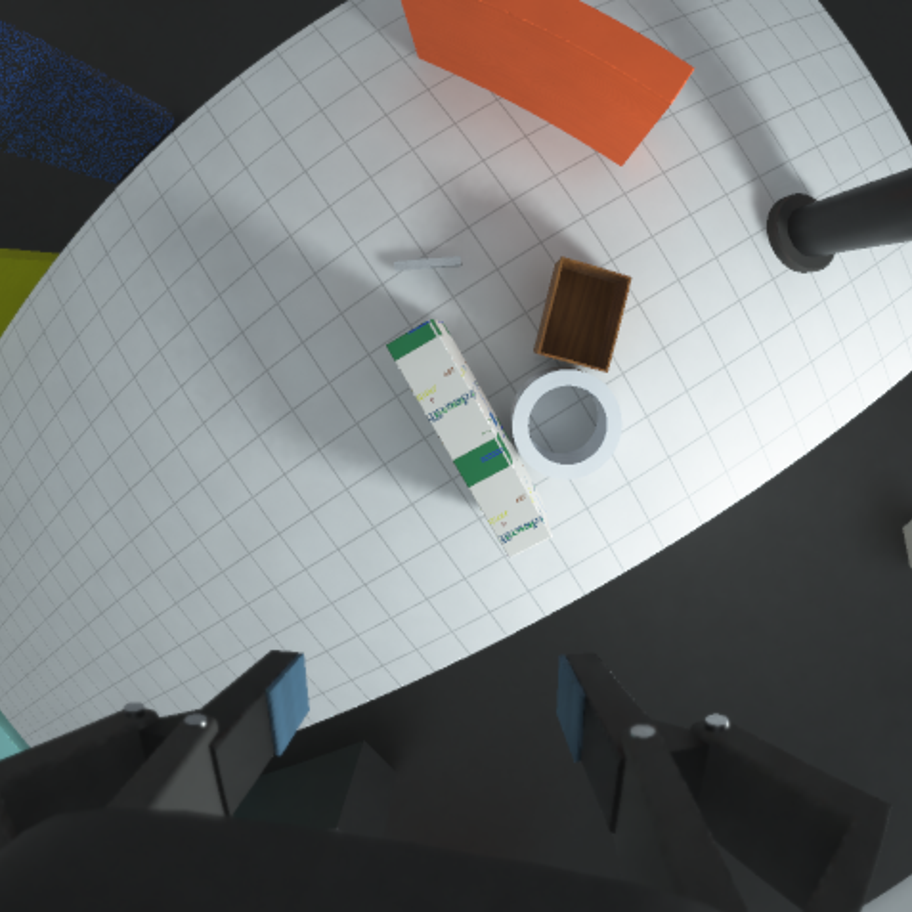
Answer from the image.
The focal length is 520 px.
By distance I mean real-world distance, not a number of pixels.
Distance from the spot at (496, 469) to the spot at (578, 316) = 7.4 inches
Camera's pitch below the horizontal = 76 degrees
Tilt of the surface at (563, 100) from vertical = 0 degrees
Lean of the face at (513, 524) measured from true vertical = 90 degrees
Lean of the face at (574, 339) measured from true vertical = 90 degrees
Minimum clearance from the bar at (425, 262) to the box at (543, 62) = 6.9 inches
